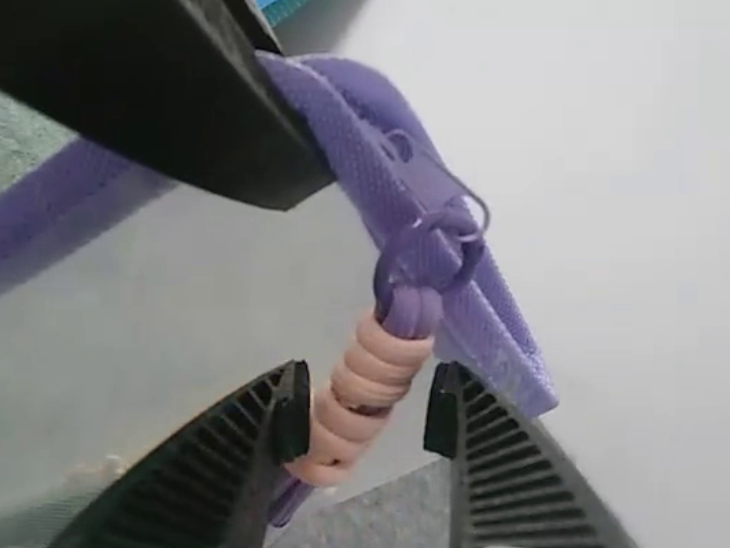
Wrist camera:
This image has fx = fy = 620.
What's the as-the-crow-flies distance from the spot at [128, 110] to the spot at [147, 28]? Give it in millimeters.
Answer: 12
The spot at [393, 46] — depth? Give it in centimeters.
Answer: 58.4
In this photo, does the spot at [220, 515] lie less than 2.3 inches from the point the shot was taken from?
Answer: Nope
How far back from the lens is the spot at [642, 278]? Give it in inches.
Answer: 19.1
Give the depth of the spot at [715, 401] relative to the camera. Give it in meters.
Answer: 0.468
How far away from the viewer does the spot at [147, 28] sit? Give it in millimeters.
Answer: 69
